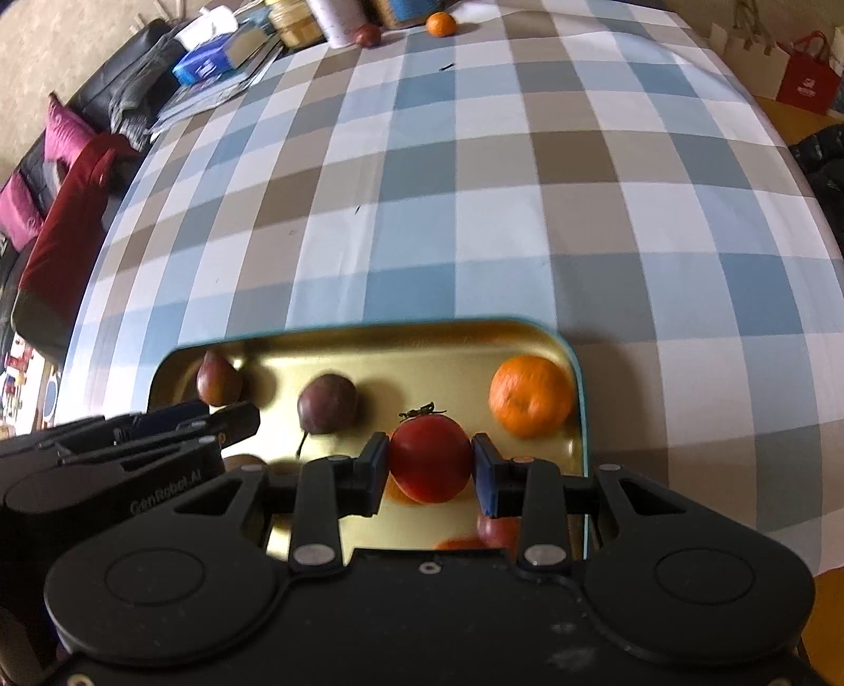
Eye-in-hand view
Input: Using only one horizontal arrow key, which one, left or right, walks a crosshair from the dark purple plum at (327, 404) onto the orange mandarin at (530, 396)? Format: JSON
Output: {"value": "right"}
Input: Is the claim 'the dark purple plum at (327, 404) is nearer the camera than the round red tomato at (430, 458)' false? Format: JSON
Output: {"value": "yes"}
Input: If the two objects were slid sideways until they lined up along the camera's line of sight, which would block the other from view, the orange mandarin at (530, 396) or the round red tomato at (430, 458)? Format: JSON
Output: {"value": "the round red tomato"}
